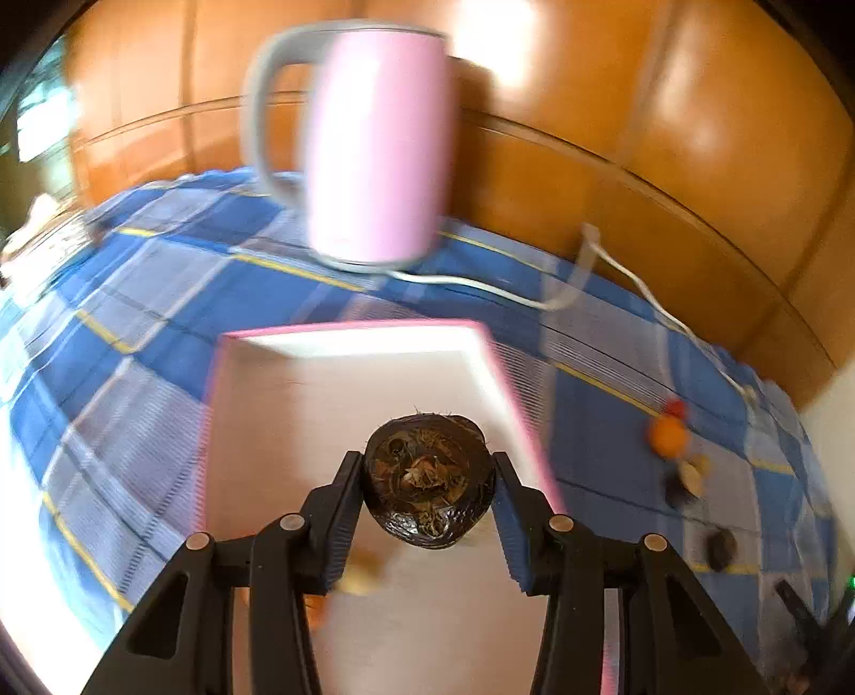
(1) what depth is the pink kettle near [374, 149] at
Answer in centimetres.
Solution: about 21.5 cm
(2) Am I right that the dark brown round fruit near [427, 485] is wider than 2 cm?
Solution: yes
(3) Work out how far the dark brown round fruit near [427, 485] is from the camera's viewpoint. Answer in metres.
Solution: about 0.093 m
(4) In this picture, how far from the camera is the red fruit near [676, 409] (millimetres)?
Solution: about 257 mm
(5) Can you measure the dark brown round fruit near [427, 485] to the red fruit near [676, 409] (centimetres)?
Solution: about 30.0 cm
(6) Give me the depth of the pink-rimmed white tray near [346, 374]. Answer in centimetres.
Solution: about 22.3 cm
